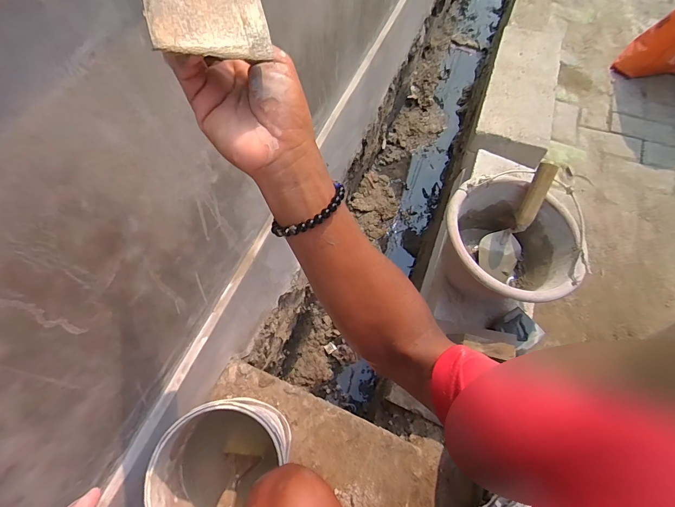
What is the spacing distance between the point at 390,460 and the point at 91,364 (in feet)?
1.782

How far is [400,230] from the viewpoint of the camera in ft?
4.339

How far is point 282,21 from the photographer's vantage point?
1.518ft

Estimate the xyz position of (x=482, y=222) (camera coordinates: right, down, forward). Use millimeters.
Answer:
(296, -64, 691)

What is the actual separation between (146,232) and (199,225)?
0.094m

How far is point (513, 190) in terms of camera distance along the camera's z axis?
2.128ft

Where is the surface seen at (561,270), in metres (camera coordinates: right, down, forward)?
(0.390, 0.030, 0.587)

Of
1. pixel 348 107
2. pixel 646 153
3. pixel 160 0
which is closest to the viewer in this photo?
pixel 160 0

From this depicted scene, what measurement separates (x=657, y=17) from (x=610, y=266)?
1.046 m

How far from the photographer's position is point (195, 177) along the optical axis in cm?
42.6

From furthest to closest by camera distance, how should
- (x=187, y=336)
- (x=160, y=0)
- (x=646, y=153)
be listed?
(x=646, y=153)
(x=187, y=336)
(x=160, y=0)

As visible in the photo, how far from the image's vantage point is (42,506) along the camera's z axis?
0.365m

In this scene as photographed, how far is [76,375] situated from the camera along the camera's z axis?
35.1 centimetres

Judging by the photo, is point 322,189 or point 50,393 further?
point 50,393

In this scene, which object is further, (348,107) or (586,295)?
(586,295)

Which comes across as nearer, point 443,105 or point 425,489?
point 425,489

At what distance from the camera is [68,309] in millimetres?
320

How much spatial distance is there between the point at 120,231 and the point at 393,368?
0.309m

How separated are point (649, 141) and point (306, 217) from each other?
1280 mm

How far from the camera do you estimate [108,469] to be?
0.452m

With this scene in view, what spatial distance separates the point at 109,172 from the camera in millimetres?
314

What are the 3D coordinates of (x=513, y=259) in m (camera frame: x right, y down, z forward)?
(0.357, 0.013, 0.686)

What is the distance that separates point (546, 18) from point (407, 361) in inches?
61.77
